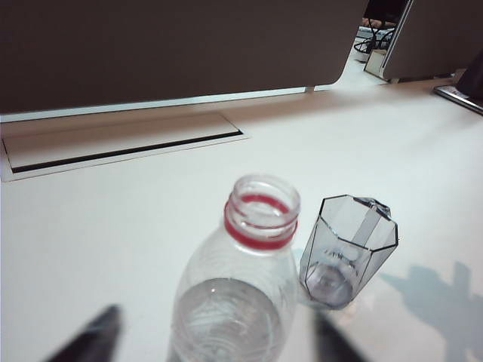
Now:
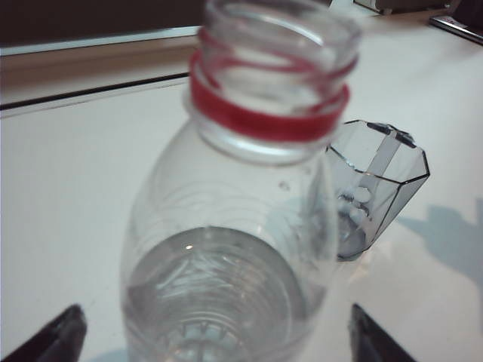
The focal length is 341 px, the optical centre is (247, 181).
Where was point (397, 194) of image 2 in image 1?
[370, 259]
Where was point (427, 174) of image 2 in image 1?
[395, 244]
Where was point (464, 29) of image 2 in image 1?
[465, 99]
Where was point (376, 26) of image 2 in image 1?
[382, 94]
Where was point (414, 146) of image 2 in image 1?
[389, 220]
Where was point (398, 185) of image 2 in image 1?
[370, 251]
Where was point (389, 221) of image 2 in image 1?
[368, 279]
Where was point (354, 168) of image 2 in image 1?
[337, 236]
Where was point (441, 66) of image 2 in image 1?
[439, 136]
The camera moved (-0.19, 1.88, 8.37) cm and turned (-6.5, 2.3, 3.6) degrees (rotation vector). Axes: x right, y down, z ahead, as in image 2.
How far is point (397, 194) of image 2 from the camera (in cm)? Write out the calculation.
Match in image 1: (370, 259)
Lens distortion: small
With the camera's turn undone = (370, 259) rotated by (6.5, -2.3, -3.6) degrees = (356, 211)
Parallax in x = 356 - 397 = -41 px
Pixels from centre = 356 - 247 = 109 px
Depth = (focal length * move right - pixels from centre * move ahead) / parallax = (341 * (-0.19) - 109 * 8.37) / (-41) = (-64.79 - 912.33) / (-41) = -977.12 / (-41) = 23.8 cm
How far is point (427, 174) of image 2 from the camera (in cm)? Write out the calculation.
Match in image 1: (395, 244)
Lens distortion: small
With the camera's turn undone = (395, 244) rotated by (6.5, -2.3, -3.6) degrees = (380, 195)
Parallax in x = 380 - 427 = -47 px
Pixels from centre = 380 - 247 = 133 px
Depth = (focal length * move right - pixels from centre * move ahead) / parallax = (341 * (-0.19) - 133 * 8.37) / (-47) = (-64.79 - 1113.21) / (-47) = -1178 / (-47) = 25.1 cm
